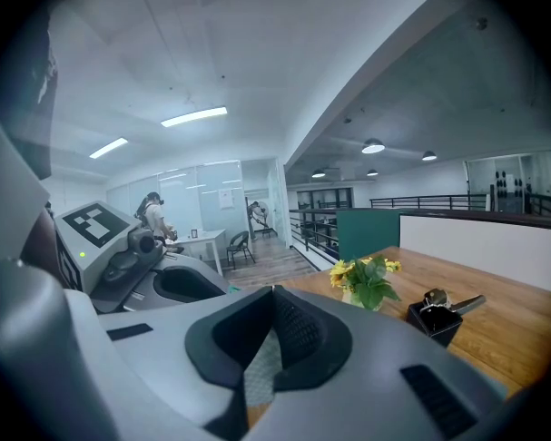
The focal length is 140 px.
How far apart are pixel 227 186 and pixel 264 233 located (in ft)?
6.88

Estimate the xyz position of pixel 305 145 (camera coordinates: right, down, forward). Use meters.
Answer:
(0.542, -1.348, 2.249)

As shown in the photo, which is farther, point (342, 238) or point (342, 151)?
point (342, 151)

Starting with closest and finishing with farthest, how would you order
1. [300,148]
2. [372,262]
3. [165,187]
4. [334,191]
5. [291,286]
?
[372,262] → [291,286] → [300,148] → [165,187] → [334,191]

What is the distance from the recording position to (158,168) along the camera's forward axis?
2.55 meters

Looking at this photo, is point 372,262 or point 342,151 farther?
point 342,151

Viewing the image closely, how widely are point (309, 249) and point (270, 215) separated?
6.533 feet

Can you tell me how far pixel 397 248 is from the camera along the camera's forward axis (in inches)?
26.69

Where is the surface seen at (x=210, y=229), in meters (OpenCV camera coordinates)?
(-1.473, 0.197, 2.905)

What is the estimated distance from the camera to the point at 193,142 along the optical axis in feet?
8.70

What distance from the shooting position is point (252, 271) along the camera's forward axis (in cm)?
235.8

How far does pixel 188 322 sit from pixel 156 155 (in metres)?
4.04

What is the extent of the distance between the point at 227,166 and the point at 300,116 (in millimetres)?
1879

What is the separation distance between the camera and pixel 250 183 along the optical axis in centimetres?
397.5

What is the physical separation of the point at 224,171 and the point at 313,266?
106.90 inches

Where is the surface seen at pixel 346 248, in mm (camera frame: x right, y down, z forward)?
(704, 276, 1263)

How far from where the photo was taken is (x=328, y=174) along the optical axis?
453.3cm

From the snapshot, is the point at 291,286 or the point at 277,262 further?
the point at 277,262

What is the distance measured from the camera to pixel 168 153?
2.55m

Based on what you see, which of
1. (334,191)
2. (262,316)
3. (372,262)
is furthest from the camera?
(334,191)

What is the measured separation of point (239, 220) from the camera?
119.56 inches

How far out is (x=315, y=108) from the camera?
144.1 cm

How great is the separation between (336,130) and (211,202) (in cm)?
366.4
